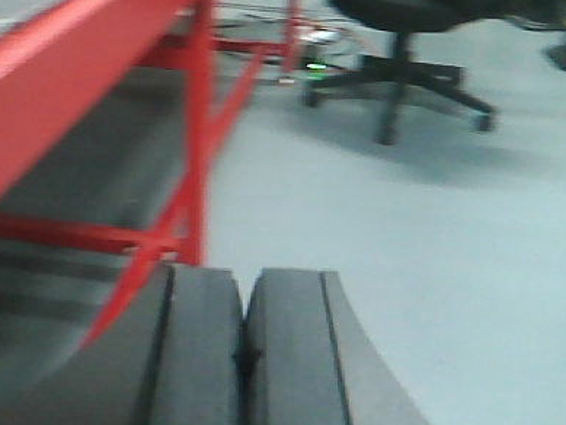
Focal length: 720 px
Input: Please report the distance between the lens and pixel x=351, y=344. (in centimetres) Digits only.
Output: 10
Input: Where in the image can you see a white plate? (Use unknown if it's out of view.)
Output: unknown
